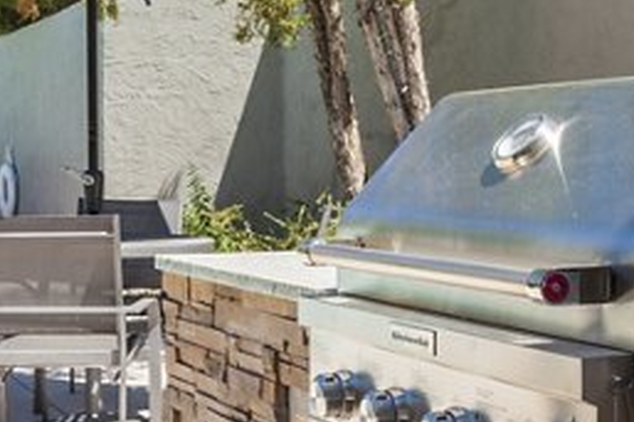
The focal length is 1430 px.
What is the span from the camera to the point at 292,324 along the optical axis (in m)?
2.93

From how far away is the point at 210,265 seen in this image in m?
3.40

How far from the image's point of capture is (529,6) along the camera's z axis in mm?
8631

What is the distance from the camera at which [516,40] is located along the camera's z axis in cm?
877

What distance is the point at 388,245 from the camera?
2490 millimetres

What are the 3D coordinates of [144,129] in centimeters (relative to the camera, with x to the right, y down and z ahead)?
(-146, -69, 1213)

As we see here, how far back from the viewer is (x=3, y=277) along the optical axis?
544cm

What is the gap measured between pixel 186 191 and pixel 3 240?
681 centimetres

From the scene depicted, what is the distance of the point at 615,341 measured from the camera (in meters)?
1.89

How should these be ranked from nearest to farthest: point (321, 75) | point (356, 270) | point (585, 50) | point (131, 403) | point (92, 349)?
point (356, 270)
point (92, 349)
point (131, 403)
point (585, 50)
point (321, 75)

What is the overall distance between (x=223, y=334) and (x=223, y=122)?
9.12 m

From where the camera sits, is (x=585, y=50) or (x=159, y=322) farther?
(x=585, y=50)

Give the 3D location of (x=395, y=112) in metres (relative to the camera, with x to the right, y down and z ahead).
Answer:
(0.50, -0.62, 9.00)

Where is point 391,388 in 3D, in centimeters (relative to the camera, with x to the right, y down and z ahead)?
(12, 29, 231)

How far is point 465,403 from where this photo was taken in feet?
6.91

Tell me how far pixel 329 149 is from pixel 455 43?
2.47 metres

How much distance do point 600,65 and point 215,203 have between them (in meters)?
5.08

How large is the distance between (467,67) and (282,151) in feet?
11.4

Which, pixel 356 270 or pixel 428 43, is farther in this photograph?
pixel 428 43

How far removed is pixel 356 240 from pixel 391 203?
10cm

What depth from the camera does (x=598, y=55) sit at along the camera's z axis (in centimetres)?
797

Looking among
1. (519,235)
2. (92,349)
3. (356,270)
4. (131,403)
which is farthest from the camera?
(131,403)
